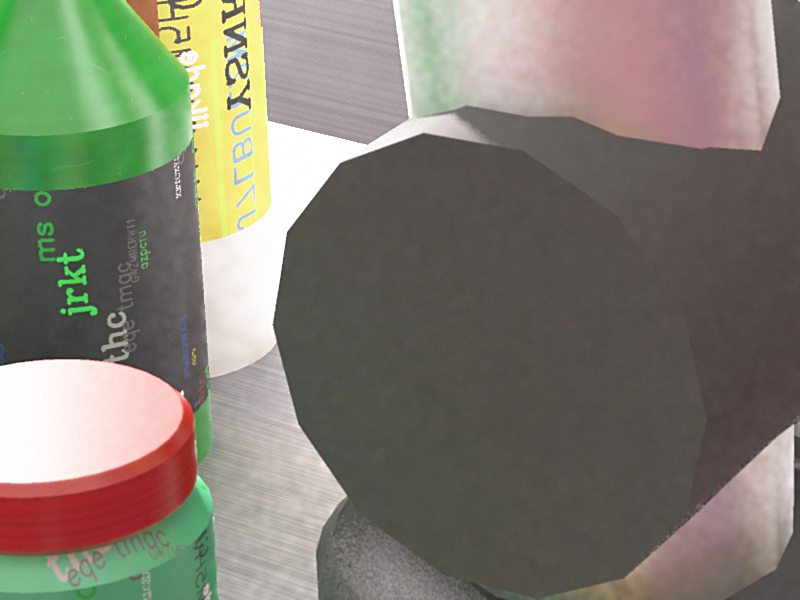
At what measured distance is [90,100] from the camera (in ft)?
2.759

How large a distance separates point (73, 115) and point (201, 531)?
22.0cm

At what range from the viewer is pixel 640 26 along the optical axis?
0.696 meters

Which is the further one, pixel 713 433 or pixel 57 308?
pixel 57 308

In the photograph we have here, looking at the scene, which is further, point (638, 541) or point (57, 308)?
point (57, 308)

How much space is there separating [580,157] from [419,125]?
39 mm

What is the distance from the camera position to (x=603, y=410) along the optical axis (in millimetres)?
699

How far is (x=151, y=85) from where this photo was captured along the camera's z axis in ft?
2.793

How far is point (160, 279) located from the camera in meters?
0.865

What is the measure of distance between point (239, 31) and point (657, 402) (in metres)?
0.258

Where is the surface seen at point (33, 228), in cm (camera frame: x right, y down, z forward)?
(-9.0, -1.7, 84.8)

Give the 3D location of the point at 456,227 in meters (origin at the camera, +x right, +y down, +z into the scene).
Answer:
(0.011, -0.015, 0.702)

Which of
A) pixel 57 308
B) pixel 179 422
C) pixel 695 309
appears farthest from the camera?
pixel 57 308

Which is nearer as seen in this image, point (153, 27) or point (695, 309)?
point (695, 309)

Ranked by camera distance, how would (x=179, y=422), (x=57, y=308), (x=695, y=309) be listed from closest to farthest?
(x=179, y=422) < (x=695, y=309) < (x=57, y=308)

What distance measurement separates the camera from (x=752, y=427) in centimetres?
71.4

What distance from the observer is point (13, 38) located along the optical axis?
33.22 inches

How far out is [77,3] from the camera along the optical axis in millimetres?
846

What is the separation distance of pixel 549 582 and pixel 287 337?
0.076 meters

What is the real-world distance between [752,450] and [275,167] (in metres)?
0.385

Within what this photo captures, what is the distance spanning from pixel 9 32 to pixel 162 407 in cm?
22.3

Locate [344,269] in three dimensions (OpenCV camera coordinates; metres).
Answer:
(-0.012, -0.006, 0.721)

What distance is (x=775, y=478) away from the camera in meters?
0.752
